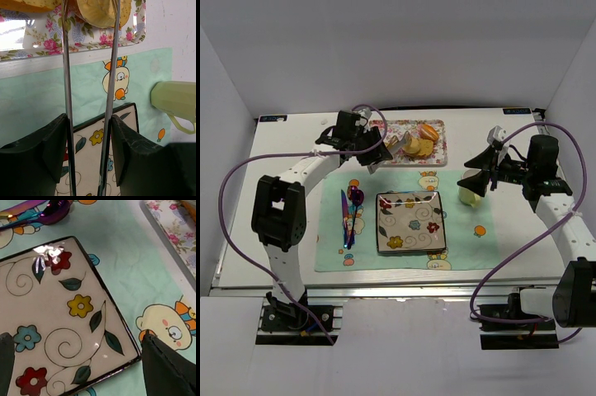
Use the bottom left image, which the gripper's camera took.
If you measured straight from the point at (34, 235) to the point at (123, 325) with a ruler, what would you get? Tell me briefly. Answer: approx 20.9 centimeters
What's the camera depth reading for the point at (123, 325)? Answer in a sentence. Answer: The camera is 38.0 centimeters from the point at (123, 325).
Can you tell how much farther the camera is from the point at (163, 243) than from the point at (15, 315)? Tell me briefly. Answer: 6.5 centimeters, approximately.
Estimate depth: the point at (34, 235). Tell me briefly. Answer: Estimated at 47.6 centimeters.
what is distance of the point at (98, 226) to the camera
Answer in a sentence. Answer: Its depth is about 48.1 centimeters.
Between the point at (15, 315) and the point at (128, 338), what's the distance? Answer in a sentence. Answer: I'd say 15.0 centimeters.
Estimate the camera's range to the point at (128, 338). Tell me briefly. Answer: Approximately 37.2 centimeters.
